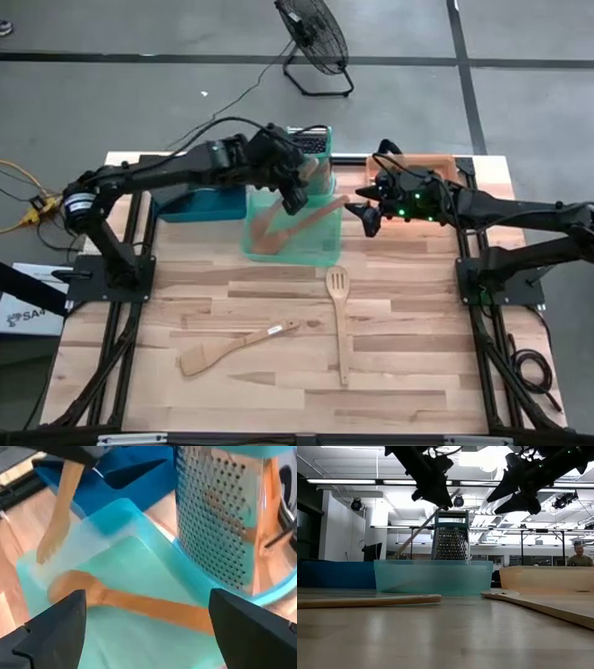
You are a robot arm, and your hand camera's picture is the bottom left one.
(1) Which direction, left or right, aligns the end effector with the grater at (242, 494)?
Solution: Right.
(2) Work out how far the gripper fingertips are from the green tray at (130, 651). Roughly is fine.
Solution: Roughly 23cm.
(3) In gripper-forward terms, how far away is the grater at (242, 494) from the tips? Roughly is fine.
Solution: Roughly 12cm.
